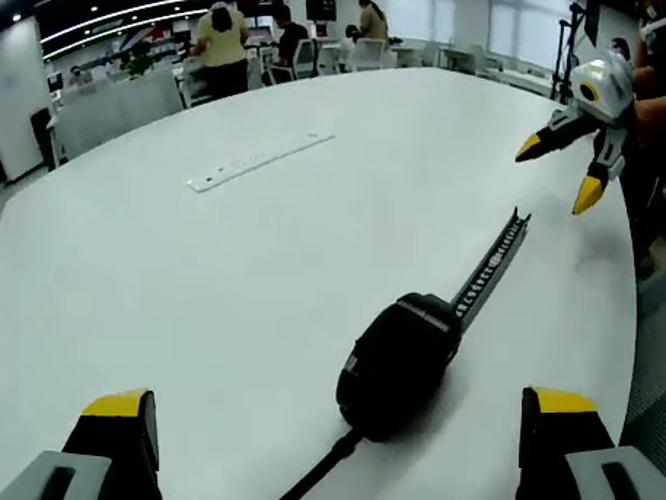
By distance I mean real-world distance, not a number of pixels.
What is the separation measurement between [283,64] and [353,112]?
311.7 cm

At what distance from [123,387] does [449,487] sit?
0.258 meters

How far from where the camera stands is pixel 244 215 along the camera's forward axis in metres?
0.382

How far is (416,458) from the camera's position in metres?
0.165

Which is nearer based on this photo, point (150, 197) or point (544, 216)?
point (544, 216)

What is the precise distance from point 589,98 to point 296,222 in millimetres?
401

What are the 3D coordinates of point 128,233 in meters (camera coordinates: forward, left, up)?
(0.359, 0.282, 0.020)

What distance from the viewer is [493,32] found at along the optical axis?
13.050ft

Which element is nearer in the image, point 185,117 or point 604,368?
point 604,368

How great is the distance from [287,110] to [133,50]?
5.883 m

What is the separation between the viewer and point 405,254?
31.8 cm

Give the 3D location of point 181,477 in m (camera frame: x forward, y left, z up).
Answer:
(0.149, 0.106, -0.154)

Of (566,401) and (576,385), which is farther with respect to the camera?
(576,385)

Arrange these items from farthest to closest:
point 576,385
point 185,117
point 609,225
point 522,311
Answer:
point 185,117
point 609,225
point 522,311
point 576,385

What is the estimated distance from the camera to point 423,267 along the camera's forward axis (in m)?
0.303

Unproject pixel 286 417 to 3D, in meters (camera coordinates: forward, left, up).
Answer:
(0.191, 0.034, -0.116)

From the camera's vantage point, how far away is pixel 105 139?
79.8cm

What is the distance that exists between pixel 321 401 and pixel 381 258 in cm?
16.1

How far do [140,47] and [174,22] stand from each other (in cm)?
116.3

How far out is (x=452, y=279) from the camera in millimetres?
288

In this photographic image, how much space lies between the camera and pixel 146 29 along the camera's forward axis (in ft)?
14.253

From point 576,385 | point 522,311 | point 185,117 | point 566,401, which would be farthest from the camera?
point 185,117

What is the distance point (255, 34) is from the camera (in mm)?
3873
